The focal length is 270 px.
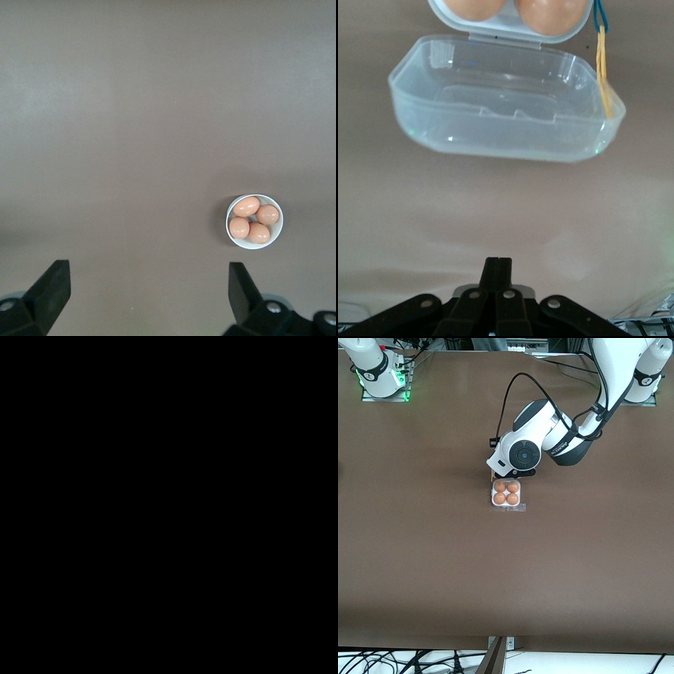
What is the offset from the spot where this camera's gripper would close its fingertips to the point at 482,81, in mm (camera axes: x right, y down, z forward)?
(-13, -128, 40)

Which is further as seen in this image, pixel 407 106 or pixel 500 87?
pixel 500 87

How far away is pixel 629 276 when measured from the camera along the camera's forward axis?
500 millimetres

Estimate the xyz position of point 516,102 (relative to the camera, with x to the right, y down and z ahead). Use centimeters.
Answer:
(0.9, -5.2, 21.8)

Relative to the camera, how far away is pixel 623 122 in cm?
26.6

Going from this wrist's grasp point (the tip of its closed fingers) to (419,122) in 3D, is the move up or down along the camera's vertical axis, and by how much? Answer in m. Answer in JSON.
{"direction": "up", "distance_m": 0.084}

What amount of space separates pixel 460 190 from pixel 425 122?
0.21 m

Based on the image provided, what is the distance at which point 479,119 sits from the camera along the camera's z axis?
121 millimetres

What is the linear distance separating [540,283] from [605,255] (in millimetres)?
135

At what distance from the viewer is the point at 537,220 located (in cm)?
36.6

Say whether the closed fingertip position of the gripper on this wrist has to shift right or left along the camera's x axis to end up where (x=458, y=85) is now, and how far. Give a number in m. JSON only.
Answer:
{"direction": "left", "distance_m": 0.029}

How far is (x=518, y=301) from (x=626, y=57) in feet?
0.68

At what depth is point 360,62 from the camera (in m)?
0.22

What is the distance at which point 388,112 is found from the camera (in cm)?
24.8

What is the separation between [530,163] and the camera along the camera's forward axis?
297mm

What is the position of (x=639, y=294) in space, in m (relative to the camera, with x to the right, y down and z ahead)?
(0.284, 0.269, 0.560)

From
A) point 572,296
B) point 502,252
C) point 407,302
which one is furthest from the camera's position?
point 572,296

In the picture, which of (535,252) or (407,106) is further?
(535,252)

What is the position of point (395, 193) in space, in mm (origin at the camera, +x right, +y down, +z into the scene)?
(-128, 30, 317)

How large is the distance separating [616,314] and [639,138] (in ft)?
1.78

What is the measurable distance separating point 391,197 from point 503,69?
207mm

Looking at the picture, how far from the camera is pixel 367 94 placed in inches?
9.27

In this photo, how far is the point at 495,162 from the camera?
11.55 inches

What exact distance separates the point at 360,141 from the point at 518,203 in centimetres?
18.8

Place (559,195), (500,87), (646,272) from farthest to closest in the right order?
(646,272)
(559,195)
(500,87)

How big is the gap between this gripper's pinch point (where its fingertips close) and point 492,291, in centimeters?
4.1
